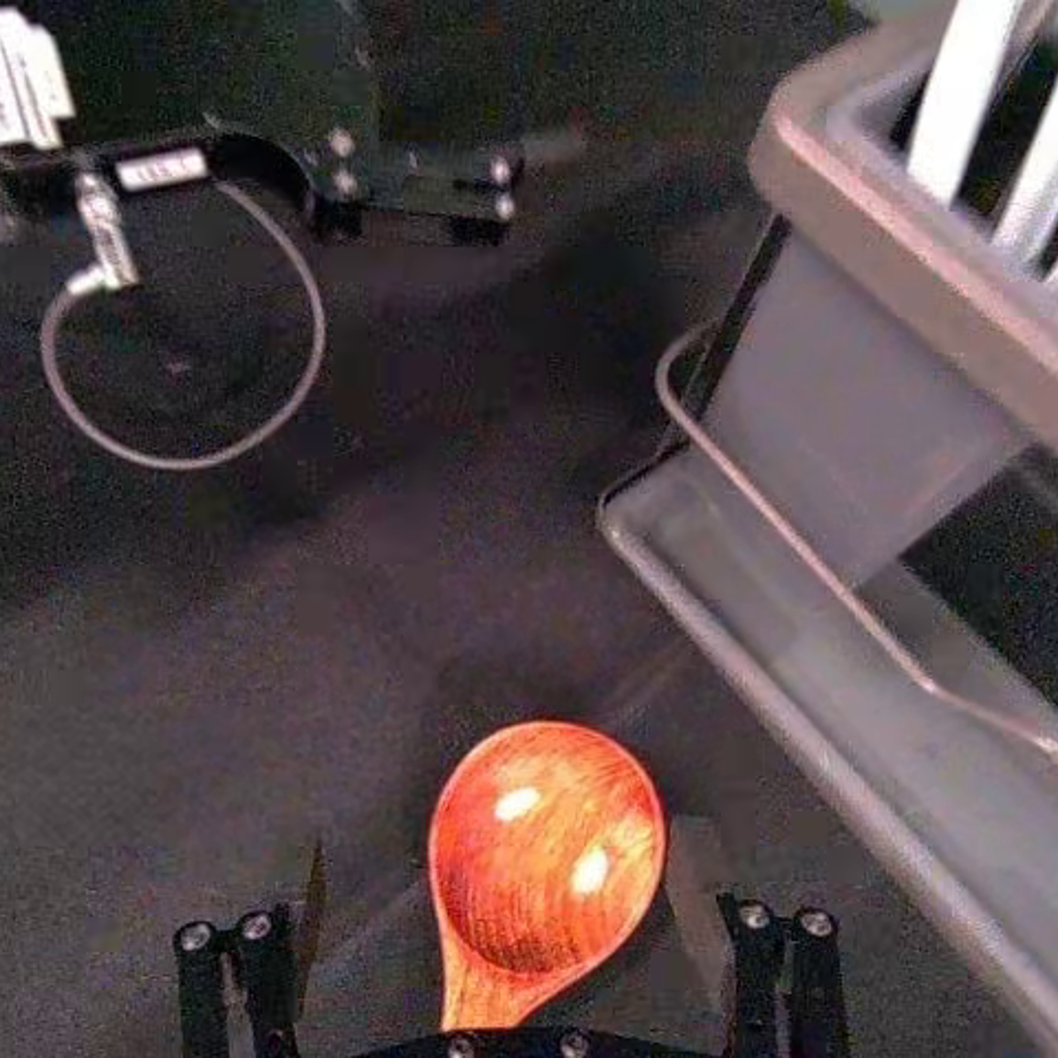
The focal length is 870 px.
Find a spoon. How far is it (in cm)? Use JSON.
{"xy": [549, 816], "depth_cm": 23.7}
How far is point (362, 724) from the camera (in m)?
0.27
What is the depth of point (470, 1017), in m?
0.22
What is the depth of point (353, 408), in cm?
31.1
